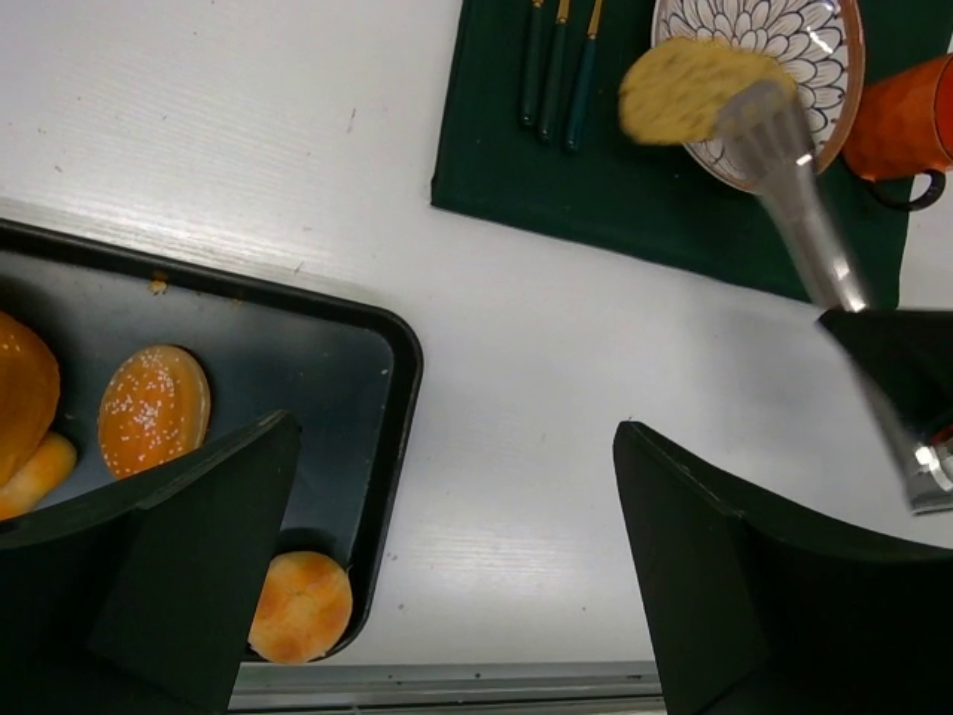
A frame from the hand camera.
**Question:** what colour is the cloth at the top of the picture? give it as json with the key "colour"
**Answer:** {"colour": "dark green"}

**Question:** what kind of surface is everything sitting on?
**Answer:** it's all on a smooth white tabletop.

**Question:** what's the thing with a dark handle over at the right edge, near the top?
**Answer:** an orange mug

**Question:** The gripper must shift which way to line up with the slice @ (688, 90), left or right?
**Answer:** right

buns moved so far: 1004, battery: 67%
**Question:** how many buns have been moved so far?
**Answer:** 1004 buns have been moved so far.

